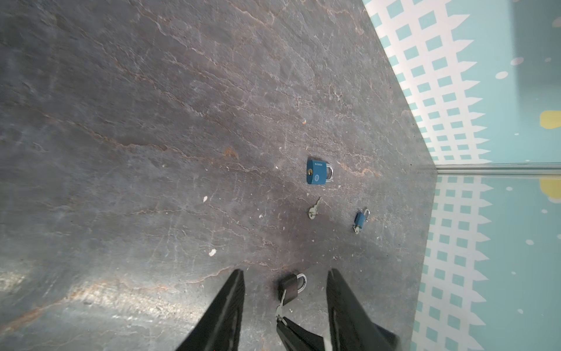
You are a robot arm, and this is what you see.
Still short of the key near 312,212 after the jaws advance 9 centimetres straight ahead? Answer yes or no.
Yes
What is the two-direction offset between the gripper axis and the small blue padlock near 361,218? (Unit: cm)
right by 16.9, then down by 18.8
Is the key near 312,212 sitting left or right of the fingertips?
right
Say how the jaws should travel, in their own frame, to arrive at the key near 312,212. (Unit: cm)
right by 5.2, then down by 12.3, then forward by 20.6
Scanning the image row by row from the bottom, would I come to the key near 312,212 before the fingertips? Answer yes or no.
No
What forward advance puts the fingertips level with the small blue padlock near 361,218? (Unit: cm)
26.8
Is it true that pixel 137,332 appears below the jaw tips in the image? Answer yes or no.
Yes
